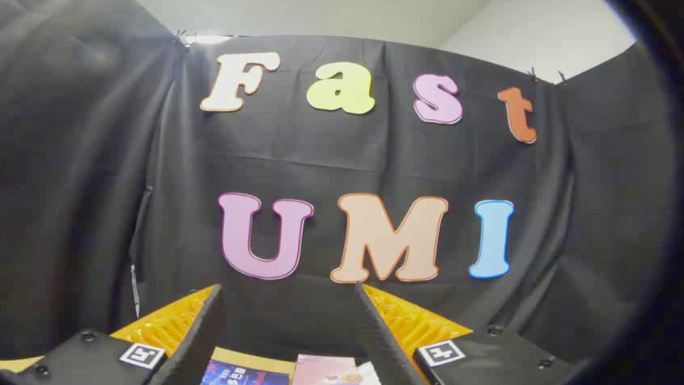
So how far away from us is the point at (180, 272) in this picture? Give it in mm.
765 mm
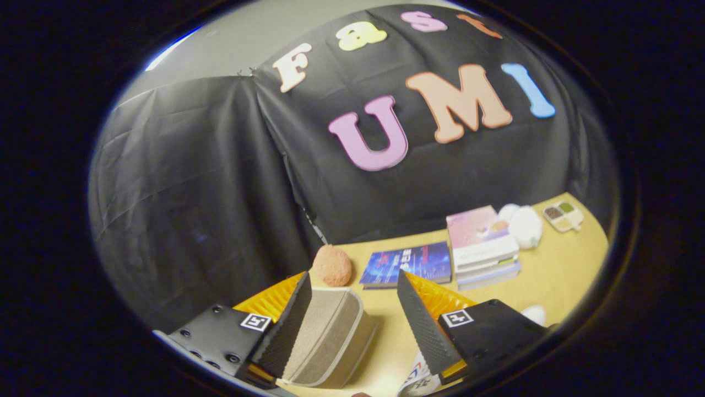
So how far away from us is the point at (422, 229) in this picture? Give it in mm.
768 mm
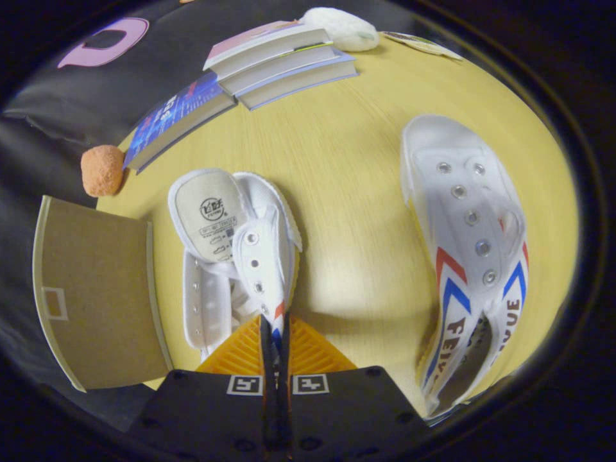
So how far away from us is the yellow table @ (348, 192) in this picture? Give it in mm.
175 mm
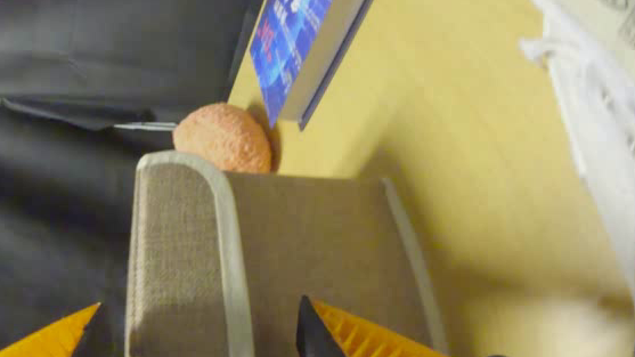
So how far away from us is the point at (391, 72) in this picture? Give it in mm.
277 mm
